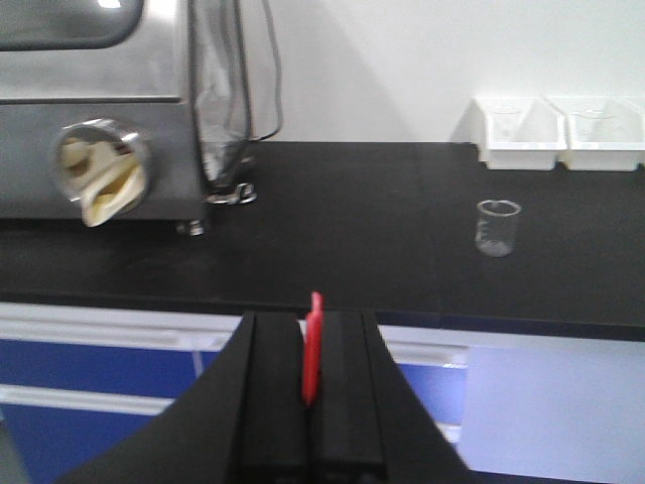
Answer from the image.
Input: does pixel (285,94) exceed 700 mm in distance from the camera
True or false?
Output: True.
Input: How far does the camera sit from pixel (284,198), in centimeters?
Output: Around 97.0 cm.
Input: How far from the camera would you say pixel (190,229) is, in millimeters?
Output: Around 838 mm.
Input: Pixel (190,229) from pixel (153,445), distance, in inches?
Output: Around 31.0 in.
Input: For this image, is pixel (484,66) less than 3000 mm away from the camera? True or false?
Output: True.
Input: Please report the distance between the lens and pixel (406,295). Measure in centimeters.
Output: Around 66.0 cm.
